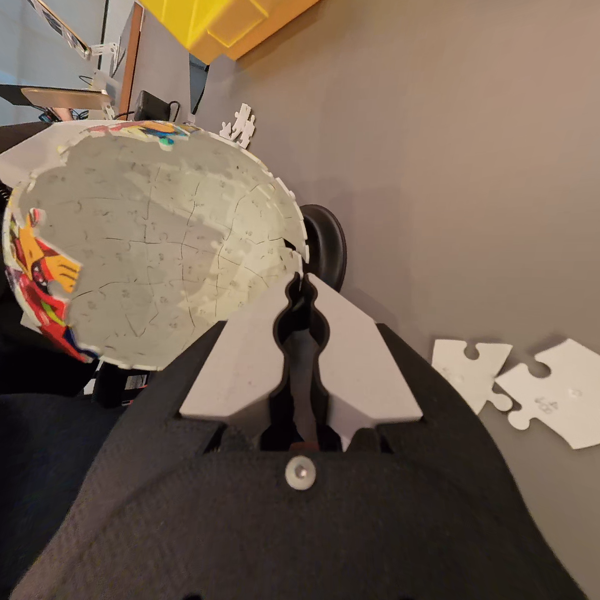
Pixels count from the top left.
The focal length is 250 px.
Say the depth of the spot at x=51, y=59.
I'd say 314.1 cm.

how far between the spot at x=68, y=231 and the spot at x=411, y=207
They're about 16.8 cm apart.

Along the viewing direction, how far away is the spot at x=99, y=461?
The depth is 5.5 cm.

